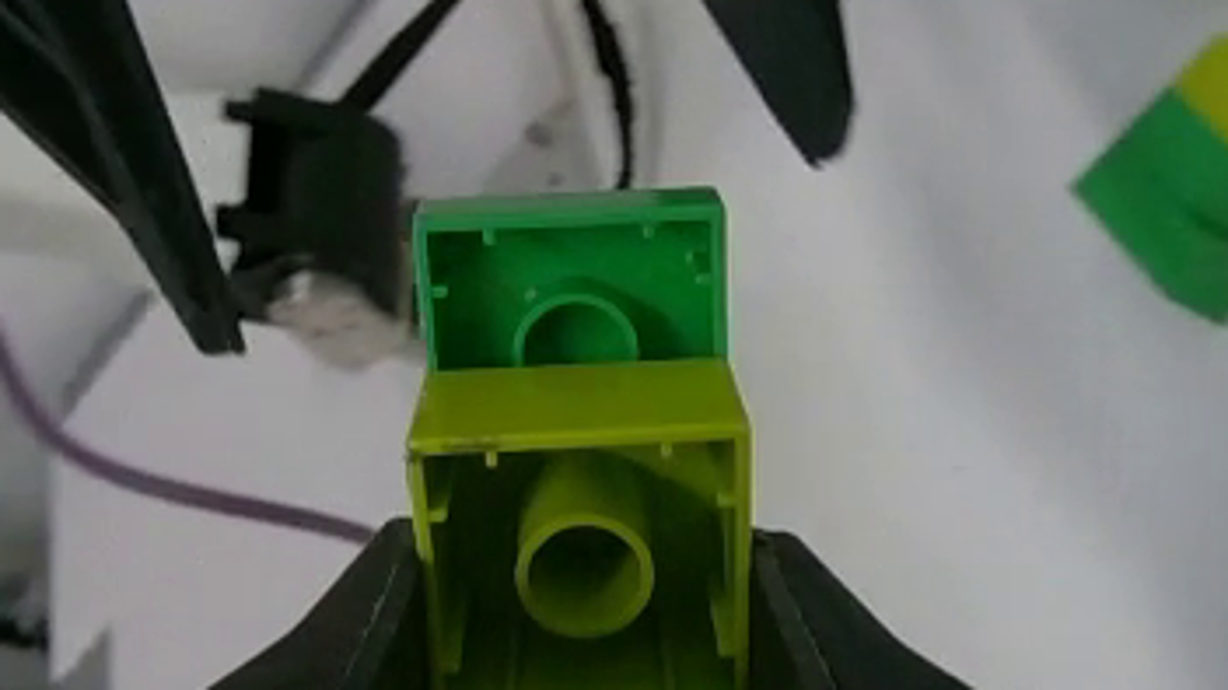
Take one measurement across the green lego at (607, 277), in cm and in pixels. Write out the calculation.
Physical span ≈ 3.1 cm
Edge pixels: (419, 285), (723, 273)
Span in pixels = √((723 - 419)² + (285 - 273)²) = 304 px
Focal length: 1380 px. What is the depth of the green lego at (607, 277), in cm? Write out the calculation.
Depth = focal length · physical span / span in pixels = 1380 · 3.1 / 304 = 14.1 cm
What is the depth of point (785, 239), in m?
0.52
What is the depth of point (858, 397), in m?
0.47
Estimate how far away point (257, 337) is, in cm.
84.3
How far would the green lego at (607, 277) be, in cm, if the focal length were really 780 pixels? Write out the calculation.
Depth = focal length · physical span / span in pixels = 780 · 3.1 / 304 = 8.0 cm
